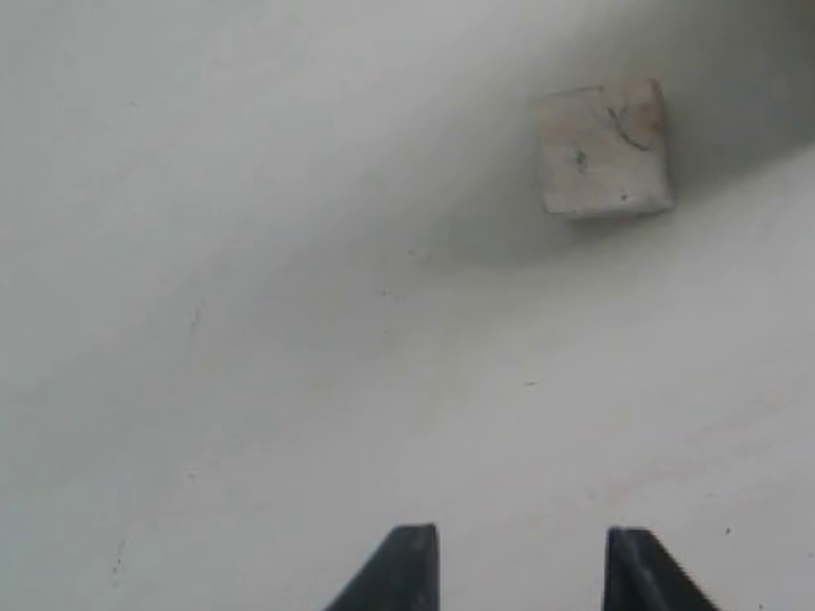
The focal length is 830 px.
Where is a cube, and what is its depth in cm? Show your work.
Position in the image: (604, 149)
Edges: (537, 154), (667, 144)
Span in pixels = √((667 − 537)² + (154 − 144)²) = 130 px
Real span ≈ 4.2 cm
Distance from the camera = focal length × real span ÷ span in pixels = 830 × 4.2 ÷ 130 = 26.8 cm
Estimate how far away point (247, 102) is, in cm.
34.1
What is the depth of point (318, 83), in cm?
33.2
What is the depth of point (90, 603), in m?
0.391
